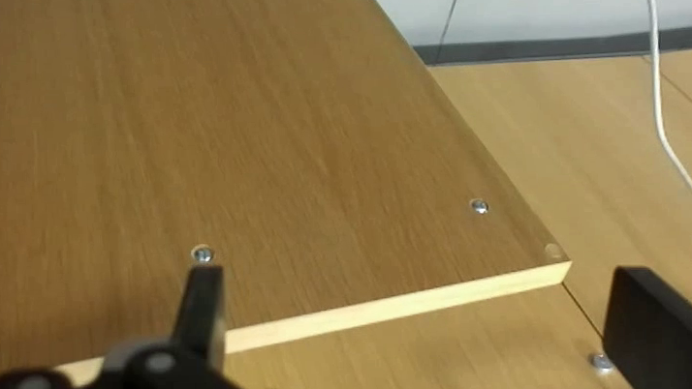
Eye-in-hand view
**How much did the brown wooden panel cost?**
Can't tell from the photo

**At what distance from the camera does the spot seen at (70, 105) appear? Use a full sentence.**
From the lens, the spot seen at (70, 105) is about 41.6 cm away.

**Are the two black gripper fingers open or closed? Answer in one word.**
Open

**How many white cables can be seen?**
One white cable

